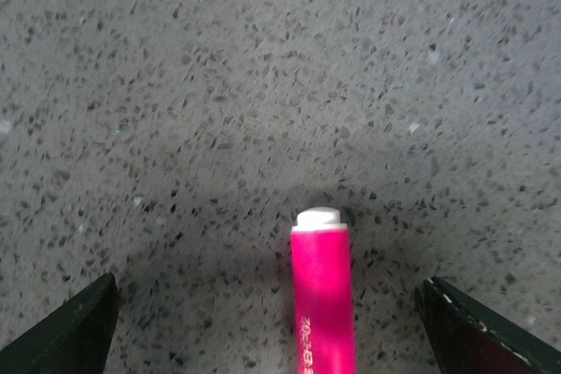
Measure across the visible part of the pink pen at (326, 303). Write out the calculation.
Physical size ≈ 1.4 cm
Edges: (294, 305), (351, 303)
Size in the image = sqrt((351 - 294)^2 + (305 - 303)^2) = 57 px
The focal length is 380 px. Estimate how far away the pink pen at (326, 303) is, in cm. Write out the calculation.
Distance = focal length * physical size / size in the image = 380 * 1.4 / 57 = 9.3 cm
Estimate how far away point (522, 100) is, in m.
0.109
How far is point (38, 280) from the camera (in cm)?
10.4
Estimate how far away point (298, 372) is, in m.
0.094
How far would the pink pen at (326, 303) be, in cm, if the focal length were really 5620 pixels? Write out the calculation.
Distance = focal length * physical size / size in the image = 5620 * 1.4 / 57 = 138.0 cm
